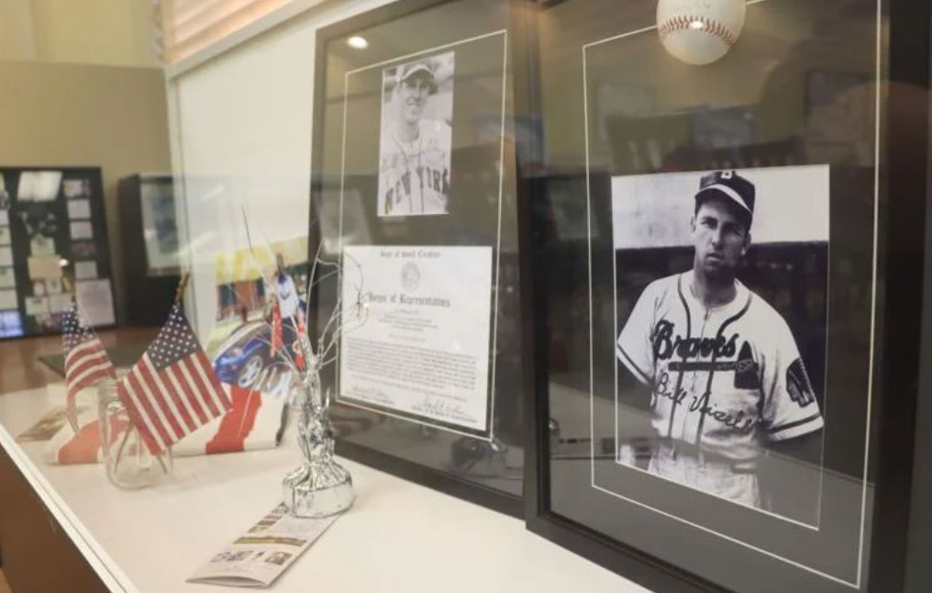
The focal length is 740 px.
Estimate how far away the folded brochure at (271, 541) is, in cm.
77.8
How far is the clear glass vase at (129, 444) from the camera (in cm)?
104.1
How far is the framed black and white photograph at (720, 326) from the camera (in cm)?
62.0
